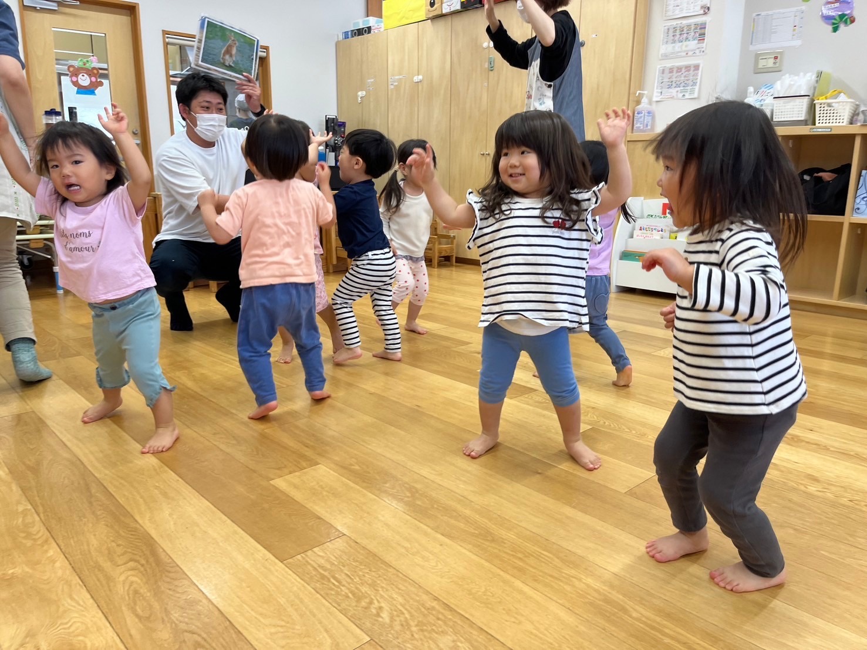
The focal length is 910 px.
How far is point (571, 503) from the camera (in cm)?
208.4
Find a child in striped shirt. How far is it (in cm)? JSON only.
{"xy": [729, 334], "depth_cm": 170.6}
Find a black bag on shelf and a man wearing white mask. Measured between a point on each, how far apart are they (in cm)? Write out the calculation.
Black bag on shelf: at (826, 190), depth ≈ 385.6 cm
Man wearing white mask: at (185, 186), depth ≈ 318.7 cm
Offset in the image plane ≈ 255.1 cm
Depth offset = 385.6 - 318.7 = 66.9 cm
Total distance = √(offset in the image plane² + depth offset²) = √(255.1² + 66.9²) = 263.7 cm
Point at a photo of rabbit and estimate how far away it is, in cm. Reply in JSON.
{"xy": [225, 50], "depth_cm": 335.3}
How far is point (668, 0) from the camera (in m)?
4.221
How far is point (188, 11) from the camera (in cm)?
520.1
